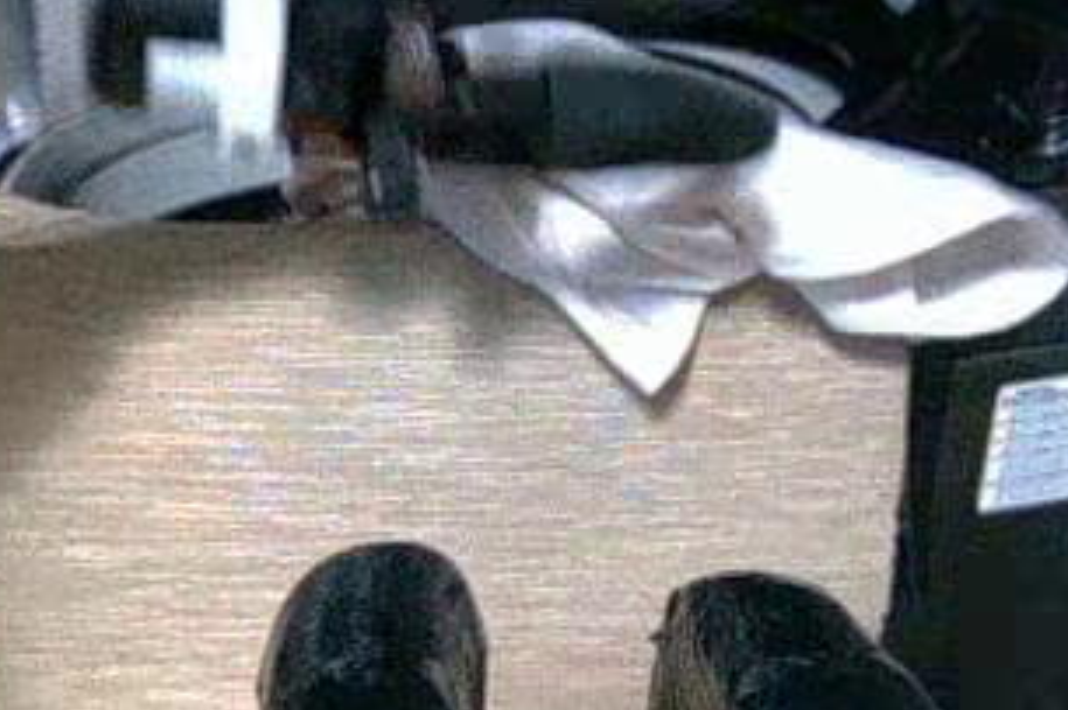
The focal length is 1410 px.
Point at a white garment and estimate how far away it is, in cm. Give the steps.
Position in the image: (901, 246)
Edges: (525, 283), (1053, 212)
Span in the image = √((1053 - 525)² + (283 - 212)²) = 533 px
Real span ≈ 14.1 cm
Depth = focal length × real span / span in the image = 1410 × 14.1 / 533 = 37.3 cm
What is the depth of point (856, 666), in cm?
8.3
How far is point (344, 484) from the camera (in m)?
0.417
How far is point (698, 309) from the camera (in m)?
0.395
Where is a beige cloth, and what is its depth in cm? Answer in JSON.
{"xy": [117, 428], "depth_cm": 40.8}
